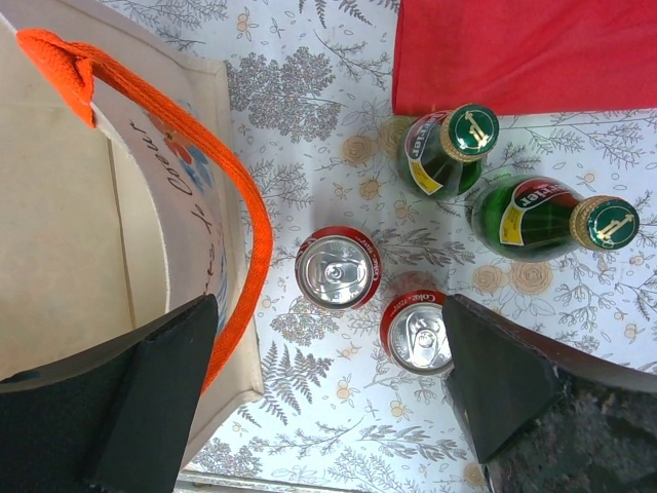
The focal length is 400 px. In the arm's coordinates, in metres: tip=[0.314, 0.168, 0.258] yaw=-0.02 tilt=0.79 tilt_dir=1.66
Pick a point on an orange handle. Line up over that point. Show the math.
Orange handle: pixel (69, 66)
Spot straight below the gripper: (355, 260)
Offset right in the image ≈ -0.102 m
Offset up in the image ≈ 0.090 m
Image right, in the arm's axes = (cos(yaw), sin(yaw)) = (cos(-0.02), sin(-0.02)) = (1.000, -0.020)
Image up, in the arm's axes = (-sin(yaw), cos(yaw)) = (0.020, 1.000)
Move = offset right · image right + offset up · image up = -0.102 · (1.000, -0.020) + 0.090 · (0.020, 1.000) = (-0.100, 0.092) m
Goal = tip + move = (0.314, 0.168) + (-0.100, 0.092) = (0.214, 0.260) m
Length of the move = √((-0.100)² + 0.092²) = 0.136 m
Lined up already (within 0.02 m)? 0.136 ≥ 0.02, so no
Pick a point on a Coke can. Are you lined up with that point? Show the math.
Coke can: pixel (339, 261)
Spot straight below the gripper: (355, 260)
Offset right in the image ≈ -0.012 m
Offset up in the image ≈ 0.000 m
Image right, in the arm's axes = (cos(yaw), sin(yaw)) = (cos(-0.02), sin(-0.02)) = (1.000, -0.020)
Image up, in the arm's axes = (-sin(yaw), cos(yaw)) = (0.020, 1.000)
Move = offset right · image right + offset up · image up = -0.012 · (1.000, -0.020) + 0.000 · (0.020, 1.000) = (-0.012, 0.000) m
Goal = tip + move = (0.314, 0.168) + (-0.012, 0.000) = (0.302, 0.168) m
Length of the move = √((-0.012)² + 0.000²) = 0.012 m
Lined up (within 0.02 m)? 0.012 < 0.02, so yes
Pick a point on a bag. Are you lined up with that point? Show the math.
Bag: pixel (133, 238)
Spot straight below the gripper: (355, 260)
Offset right in the image ≈ -0.234 m
Offset up in the image ≈ 0.010 m
Image right, in the arm's axes = (cos(yaw), sin(yaw)) = (cos(-0.02), sin(-0.02)) = (1.000, -0.020)
Image up, in the arm's axes = (-sin(yaw), cos(yaw)) = (0.020, 1.000)
Move = offset right · image right + offset up · image up = -0.234 · (1.000, -0.020) + 0.010 · (0.020, 1.000) = (-0.234, 0.015) m
Goal = tip + move = (0.314, 0.168) + (-0.234, 0.015) = (0.080, 0.183) m
Length of the move = √((-0.234)² + 0.015²) = 0.234 m
Lined up (within 0.02 m)? 0.234 ≥ 0.02, so no
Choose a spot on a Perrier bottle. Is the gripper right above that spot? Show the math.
Perrier bottle: pixel (530, 218)
Spot straight below the gripper: (355, 260)
Offset right in the image ≈ 0.112 m
Offset up in the image ≈ 0.029 m
Image right, in the arm's axes = (cos(yaw), sin(yaw)) = (cos(-0.02), sin(-0.02)) = (1.000, -0.020)
Image up, in the arm's axes = (-sin(yaw), cos(yaw)) = (0.020, 1.000)
Move = offset right · image right + offset up · image up = 0.112 · (1.000, -0.020) + 0.029 · (0.020, 1.000) = (0.113, 0.027) m
Goal = tip + move = (0.314, 0.168) + (0.113, 0.027) = (0.427, 0.195) m
Length of the move = √(0.113² + 0.027²) = 0.116 m
Lined up (within 0.02 m)? 0.116 ≥ 0.02, so no
